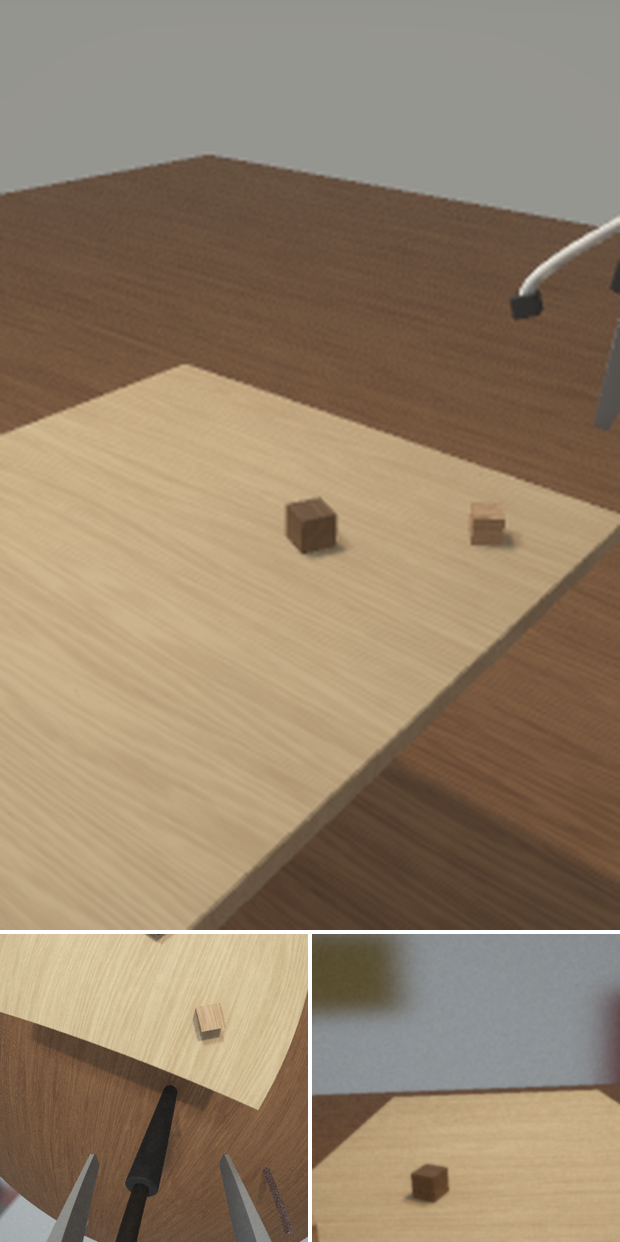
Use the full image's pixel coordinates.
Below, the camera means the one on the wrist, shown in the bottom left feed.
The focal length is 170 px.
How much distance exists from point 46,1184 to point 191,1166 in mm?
2196

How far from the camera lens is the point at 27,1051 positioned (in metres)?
1.202

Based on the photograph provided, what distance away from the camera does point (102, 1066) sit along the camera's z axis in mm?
1107

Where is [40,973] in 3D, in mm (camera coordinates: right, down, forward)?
(-272, -270, 277)

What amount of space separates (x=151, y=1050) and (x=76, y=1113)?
121.2 centimetres

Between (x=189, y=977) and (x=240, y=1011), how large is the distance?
10.3 centimetres

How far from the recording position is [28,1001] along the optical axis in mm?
305

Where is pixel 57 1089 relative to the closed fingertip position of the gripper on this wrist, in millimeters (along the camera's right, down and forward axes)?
(-802, -45, 1134)

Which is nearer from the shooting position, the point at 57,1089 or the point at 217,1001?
the point at 217,1001

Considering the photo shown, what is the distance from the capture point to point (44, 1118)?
140.8 cm

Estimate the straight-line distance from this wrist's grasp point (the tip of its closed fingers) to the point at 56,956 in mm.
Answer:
439

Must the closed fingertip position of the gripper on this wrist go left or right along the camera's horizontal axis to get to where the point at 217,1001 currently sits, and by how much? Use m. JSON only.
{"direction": "right", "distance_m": 0.100}

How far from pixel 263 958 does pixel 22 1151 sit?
109.55 inches

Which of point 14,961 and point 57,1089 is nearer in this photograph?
point 14,961

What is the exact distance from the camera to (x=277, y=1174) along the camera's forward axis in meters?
1.139

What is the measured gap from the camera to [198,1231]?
5.355ft

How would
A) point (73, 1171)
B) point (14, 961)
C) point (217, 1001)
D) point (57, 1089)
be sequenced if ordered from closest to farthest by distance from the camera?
point (217, 1001), point (14, 961), point (57, 1089), point (73, 1171)

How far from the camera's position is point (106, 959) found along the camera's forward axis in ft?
0.821

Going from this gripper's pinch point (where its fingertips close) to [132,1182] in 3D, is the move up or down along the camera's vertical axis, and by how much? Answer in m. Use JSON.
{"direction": "down", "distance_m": 0.188}

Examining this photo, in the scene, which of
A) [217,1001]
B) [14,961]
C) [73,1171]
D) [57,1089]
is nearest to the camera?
[217,1001]

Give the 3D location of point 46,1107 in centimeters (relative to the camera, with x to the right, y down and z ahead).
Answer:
(-99.9, 18.1, 135.2)

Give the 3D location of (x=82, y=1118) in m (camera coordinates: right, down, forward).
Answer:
(-0.579, 0.251, 1.291)

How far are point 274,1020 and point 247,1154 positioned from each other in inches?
47.55

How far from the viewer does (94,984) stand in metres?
0.271

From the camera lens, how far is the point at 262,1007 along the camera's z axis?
0.752 feet

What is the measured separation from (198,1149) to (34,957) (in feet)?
4.471
